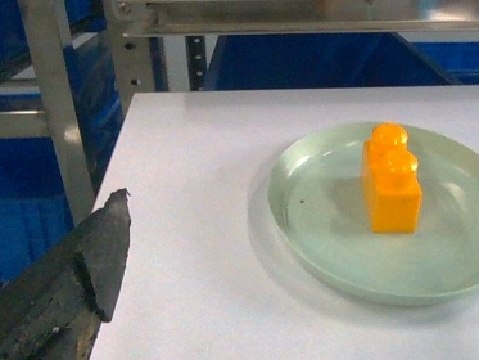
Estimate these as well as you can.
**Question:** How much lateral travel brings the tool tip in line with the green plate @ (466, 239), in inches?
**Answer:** Right 4.4 inches

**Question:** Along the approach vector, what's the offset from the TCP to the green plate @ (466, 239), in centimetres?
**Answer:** 18.6 centimetres

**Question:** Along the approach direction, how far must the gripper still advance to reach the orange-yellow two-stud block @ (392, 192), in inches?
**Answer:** 7.6 inches

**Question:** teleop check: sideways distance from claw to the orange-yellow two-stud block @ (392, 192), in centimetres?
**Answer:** Right 5.8 centimetres

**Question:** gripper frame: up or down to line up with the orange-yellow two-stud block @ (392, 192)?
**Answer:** Down

